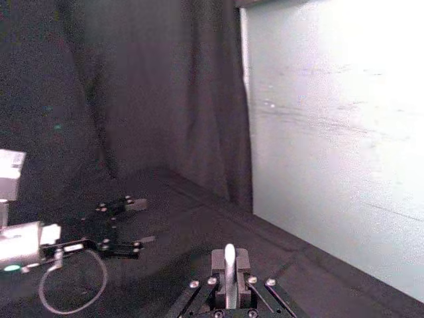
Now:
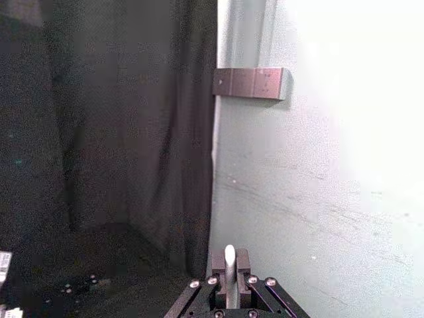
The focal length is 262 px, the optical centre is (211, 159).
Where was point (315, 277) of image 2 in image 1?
[378, 194]
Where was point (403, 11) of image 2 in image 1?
out of view
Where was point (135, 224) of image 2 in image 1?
[173, 167]
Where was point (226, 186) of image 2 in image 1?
[264, 114]
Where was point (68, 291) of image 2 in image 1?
[103, 209]
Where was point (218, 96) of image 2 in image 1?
[242, 9]
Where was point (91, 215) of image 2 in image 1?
[128, 161]
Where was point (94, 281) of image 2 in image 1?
[128, 203]
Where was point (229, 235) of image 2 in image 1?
[272, 168]
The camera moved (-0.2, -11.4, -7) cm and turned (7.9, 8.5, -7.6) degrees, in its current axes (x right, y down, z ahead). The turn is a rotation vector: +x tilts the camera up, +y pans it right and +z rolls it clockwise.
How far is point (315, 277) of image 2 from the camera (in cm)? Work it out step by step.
Match in image 1: (378, 194)
Lens distortion: small
Without the rotation = (378, 194) rotated by (-7.9, -8.5, 7.6) degrees = (324, 246)
Shift in y = 246 - 277 = -31 px
Pixels from centre = 246 - 159 = 87 px
Depth = (focal length × move down - pixels from centre × move ahead) / shift = (262 × (-11.4) - 87 × (-7)) / (-31) = (-2986.8 - (-609)) / (-31) = -2377.8 / (-31) = 76.7 cm
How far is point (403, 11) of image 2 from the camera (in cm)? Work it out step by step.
Match in image 1: out of view, so can't triangulate
Estimated depth ≈ 54.8 cm
